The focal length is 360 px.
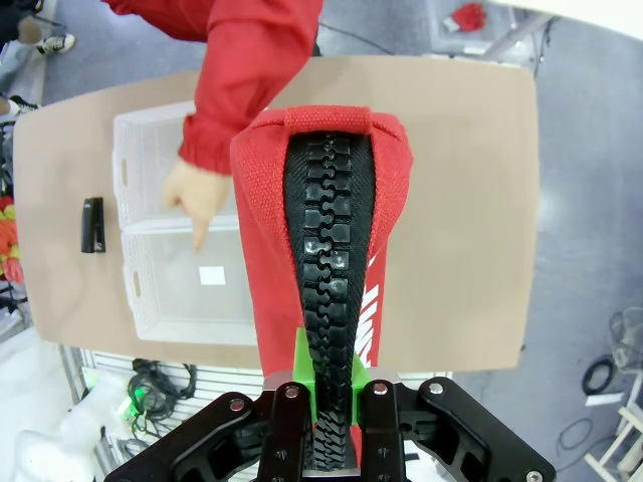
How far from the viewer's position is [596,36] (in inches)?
48.18

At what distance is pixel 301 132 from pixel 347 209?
0.029 metres

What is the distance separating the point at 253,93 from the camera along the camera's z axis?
400 mm

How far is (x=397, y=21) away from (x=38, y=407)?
8.812 ft

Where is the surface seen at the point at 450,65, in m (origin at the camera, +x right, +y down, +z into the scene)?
(0.227, -0.322, 0.568)

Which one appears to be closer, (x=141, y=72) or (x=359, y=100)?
(x=359, y=100)

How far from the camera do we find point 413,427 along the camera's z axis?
0.103 m

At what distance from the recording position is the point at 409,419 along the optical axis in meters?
0.102

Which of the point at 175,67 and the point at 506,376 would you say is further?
the point at 506,376

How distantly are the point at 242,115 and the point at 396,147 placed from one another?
0.339 metres

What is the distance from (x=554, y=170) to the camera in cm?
138.8

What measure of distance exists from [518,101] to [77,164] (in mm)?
904

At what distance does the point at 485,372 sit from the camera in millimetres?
1603

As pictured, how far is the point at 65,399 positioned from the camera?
1717 millimetres

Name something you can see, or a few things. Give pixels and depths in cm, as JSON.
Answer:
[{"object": "pouch", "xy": [333, 251], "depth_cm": 9.8}]

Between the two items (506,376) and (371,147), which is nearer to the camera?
(371,147)

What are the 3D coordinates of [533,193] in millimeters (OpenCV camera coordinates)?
(394, -100, 600)

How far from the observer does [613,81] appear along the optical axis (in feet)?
4.144
